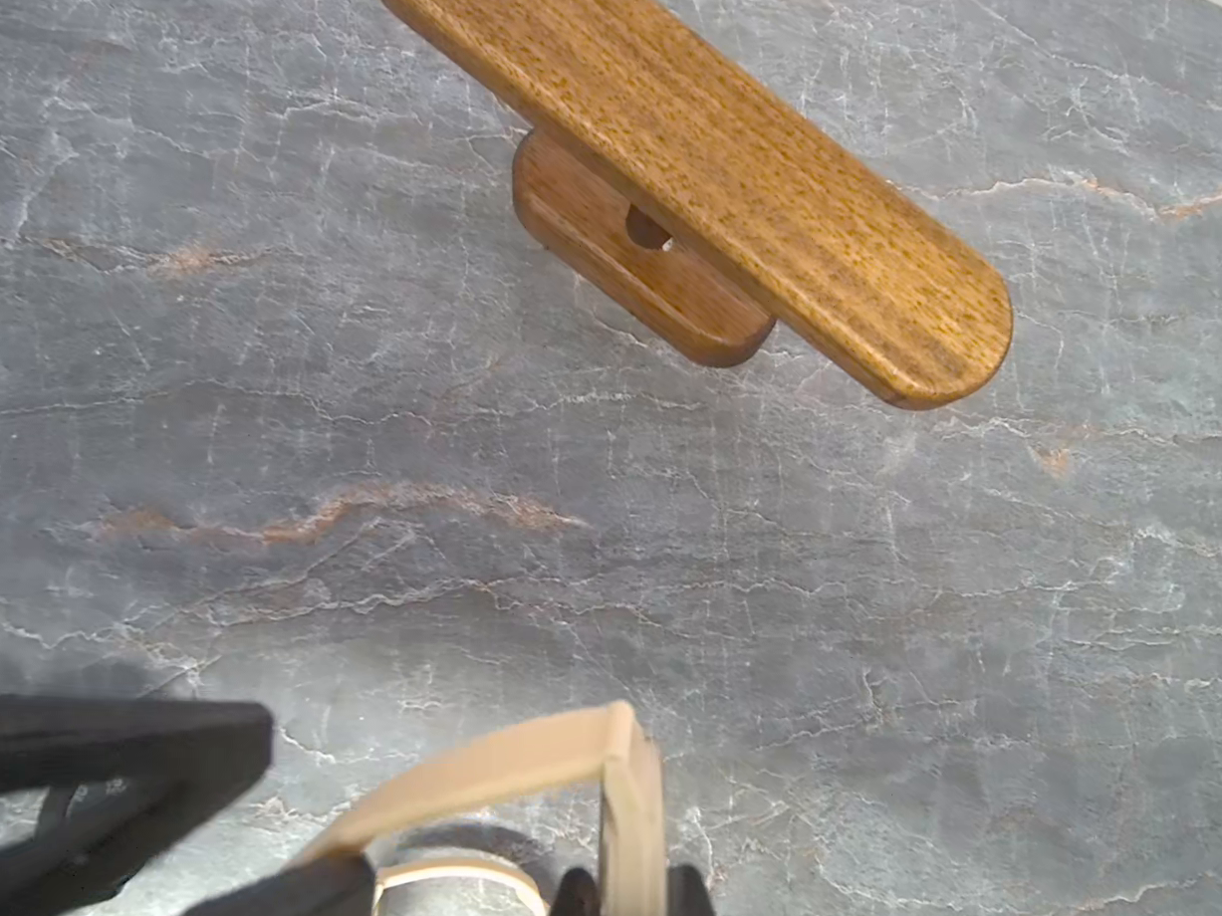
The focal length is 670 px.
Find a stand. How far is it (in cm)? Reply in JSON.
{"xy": [691, 147], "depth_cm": 21.6}
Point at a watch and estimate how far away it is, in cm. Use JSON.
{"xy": [631, 829], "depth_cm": 8.6}
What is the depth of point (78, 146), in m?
0.271
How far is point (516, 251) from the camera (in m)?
0.291
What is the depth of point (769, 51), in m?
0.336
